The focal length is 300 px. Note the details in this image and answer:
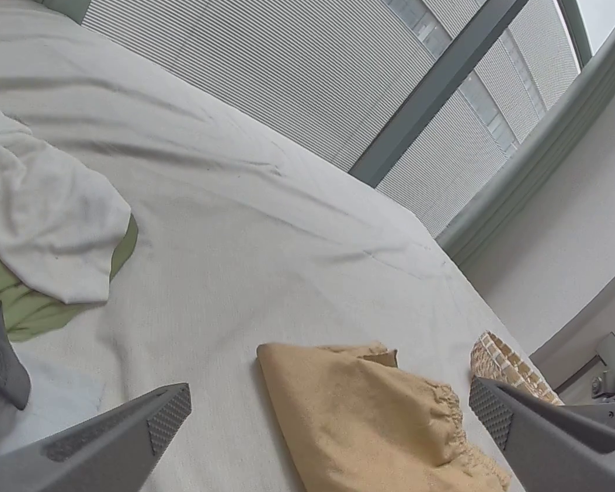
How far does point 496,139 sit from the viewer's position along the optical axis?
4.876 feet

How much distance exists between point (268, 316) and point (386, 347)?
0.569 ft

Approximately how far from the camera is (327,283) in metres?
0.466

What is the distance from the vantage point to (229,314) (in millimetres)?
305

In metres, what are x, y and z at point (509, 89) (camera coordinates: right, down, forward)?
(1.080, -0.839, 1.301)

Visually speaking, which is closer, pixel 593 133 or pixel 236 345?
pixel 236 345

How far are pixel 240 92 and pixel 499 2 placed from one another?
50.92 inches

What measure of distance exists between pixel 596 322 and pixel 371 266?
2.288 m

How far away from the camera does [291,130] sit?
125.4 centimetres

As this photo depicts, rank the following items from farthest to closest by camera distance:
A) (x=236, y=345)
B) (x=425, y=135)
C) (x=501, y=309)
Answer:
(x=501, y=309) > (x=425, y=135) > (x=236, y=345)

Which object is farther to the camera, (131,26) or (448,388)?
(131,26)

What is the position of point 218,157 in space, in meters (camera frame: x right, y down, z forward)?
(-0.172, -0.168, 0.555)

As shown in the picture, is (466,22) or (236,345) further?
(466,22)

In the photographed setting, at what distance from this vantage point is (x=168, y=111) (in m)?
0.576

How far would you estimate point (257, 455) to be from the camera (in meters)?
0.210

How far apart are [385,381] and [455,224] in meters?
1.679

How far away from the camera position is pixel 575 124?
1.404m

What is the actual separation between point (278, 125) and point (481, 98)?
3.427ft

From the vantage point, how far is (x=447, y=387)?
0.347m

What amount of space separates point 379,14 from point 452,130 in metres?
0.680

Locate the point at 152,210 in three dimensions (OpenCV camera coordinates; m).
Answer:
(-0.186, -0.042, 0.341)

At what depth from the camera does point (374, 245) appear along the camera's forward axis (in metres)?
0.738

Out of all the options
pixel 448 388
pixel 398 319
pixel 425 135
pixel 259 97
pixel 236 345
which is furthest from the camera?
pixel 425 135
